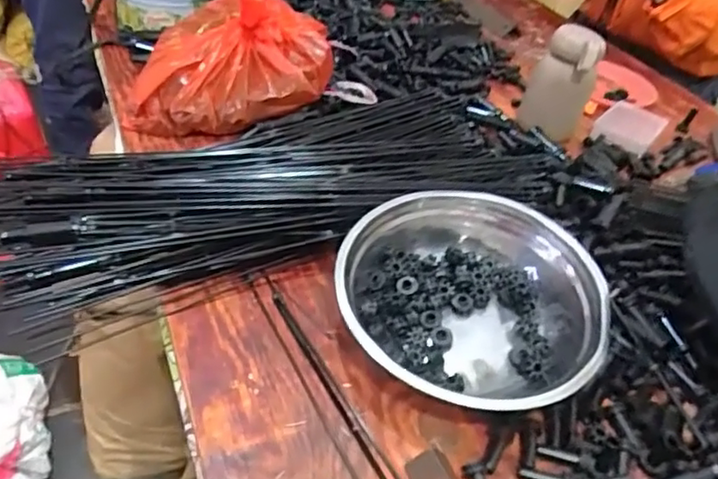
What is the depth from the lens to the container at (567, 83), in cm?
82.1
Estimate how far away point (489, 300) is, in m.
0.490
